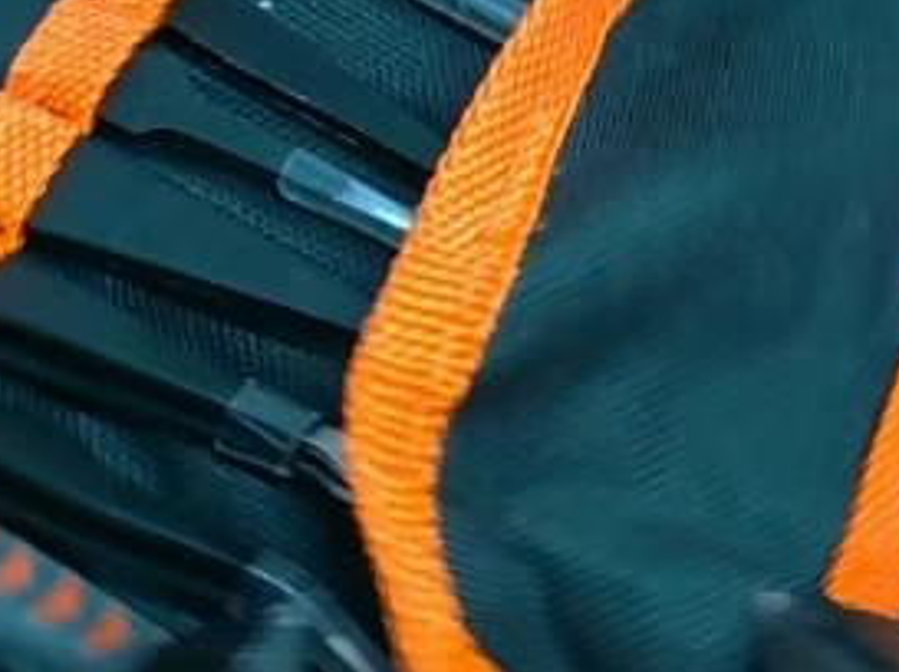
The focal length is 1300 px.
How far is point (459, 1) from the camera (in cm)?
13.7
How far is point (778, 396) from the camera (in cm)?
12.9
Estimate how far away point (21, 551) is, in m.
0.11
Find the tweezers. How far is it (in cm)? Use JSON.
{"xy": [324, 205], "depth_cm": 12.8}
